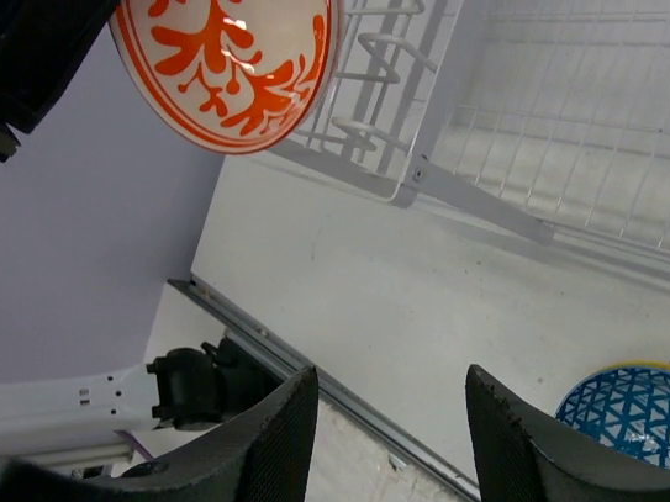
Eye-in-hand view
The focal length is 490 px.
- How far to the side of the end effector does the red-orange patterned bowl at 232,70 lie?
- Left by 7.4 centimeters.
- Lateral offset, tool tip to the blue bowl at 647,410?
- Right by 17.7 centimeters.
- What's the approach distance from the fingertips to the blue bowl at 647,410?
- Roughly 7.8 centimeters.
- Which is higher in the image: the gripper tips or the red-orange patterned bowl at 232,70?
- The red-orange patterned bowl at 232,70.
